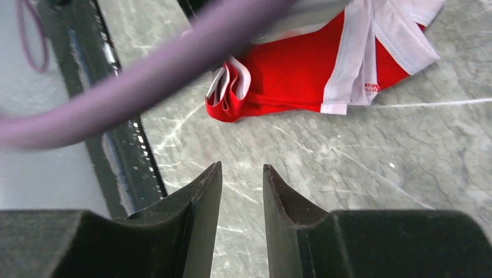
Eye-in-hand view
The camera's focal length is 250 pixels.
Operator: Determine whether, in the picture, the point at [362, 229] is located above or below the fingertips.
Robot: below
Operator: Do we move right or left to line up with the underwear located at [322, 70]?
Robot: right
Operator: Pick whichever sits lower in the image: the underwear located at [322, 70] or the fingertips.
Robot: the fingertips
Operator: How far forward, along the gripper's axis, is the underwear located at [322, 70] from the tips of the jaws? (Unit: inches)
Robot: 3.6
